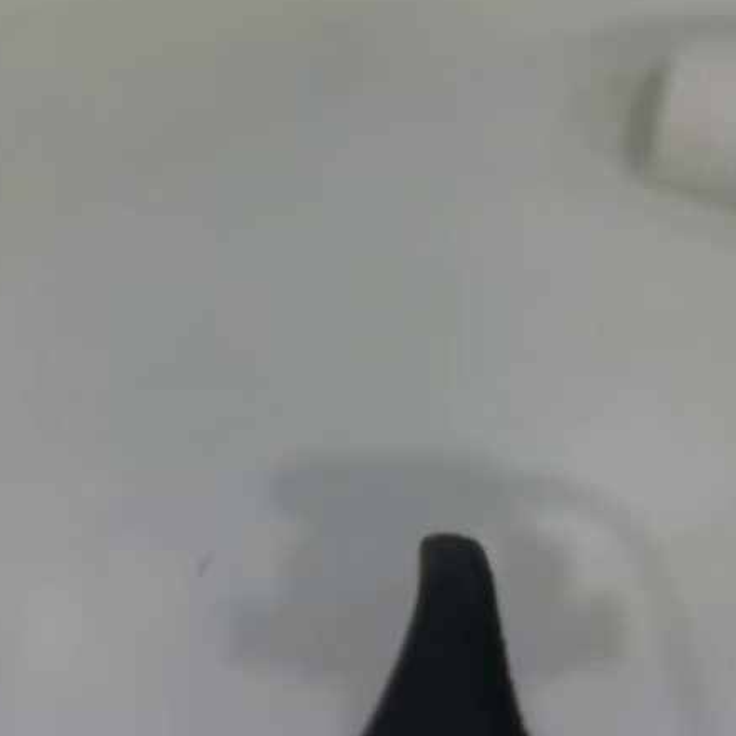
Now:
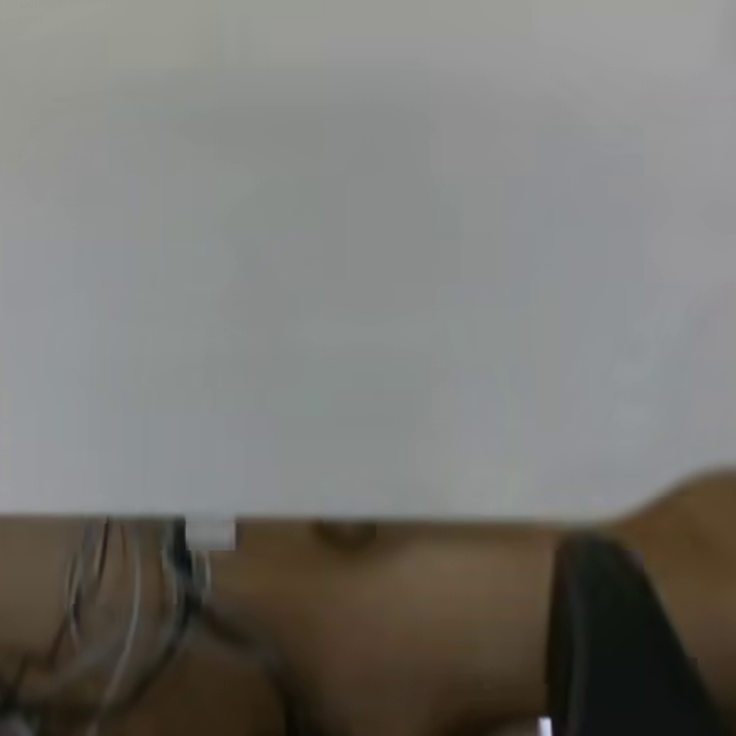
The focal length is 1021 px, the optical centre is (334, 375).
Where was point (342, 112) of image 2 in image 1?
[353, 606]
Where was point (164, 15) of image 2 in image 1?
[146, 536]
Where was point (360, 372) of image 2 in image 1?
out of view
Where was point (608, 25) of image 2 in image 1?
[617, 449]
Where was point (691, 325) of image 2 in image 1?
out of view
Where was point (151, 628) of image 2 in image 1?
out of view
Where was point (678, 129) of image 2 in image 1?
[724, 555]
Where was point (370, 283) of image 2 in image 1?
out of view
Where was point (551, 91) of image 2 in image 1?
[572, 537]
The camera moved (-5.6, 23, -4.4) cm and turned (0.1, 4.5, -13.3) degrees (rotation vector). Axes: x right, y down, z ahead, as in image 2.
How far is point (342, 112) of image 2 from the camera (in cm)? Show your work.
Match in image 1: (353, 606)
Lens distortion: small
With the camera's turn undone = (353, 606) rotated by (-0.1, -4.5, 13.3) degrees = (219, 598)
Shift in y = 598 − 112 = 486 px
Pixels from centre = 598 − 375 = 223 px
Depth = (focal length × move down − pixels from centre × move ahead) / shift = (1021 × 23 − 223 × (-4.4)) / 486 = (23483 − (-981.2)) / 486 = 24464.2 / 486 = 50.3 cm
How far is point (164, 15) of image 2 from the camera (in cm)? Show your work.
Match in image 1: (146, 536)
Lens distortion: small
With the camera's turn undone = (146, 536) rotated by (-0.1, -4.5, 13.3) degrees = (29, 483)
Shift in y = 483 − 15 = 468 px
Pixels from centre = 483 − 375 = 108 px
Depth = (focal length × move down − pixels from centre × move ahead) / shift = (1021 × 23 − 108 × (-4.4)) / 468 = (23483 − (-475.2)) / 468 = 23958.2 / 468 = 51.2 cm
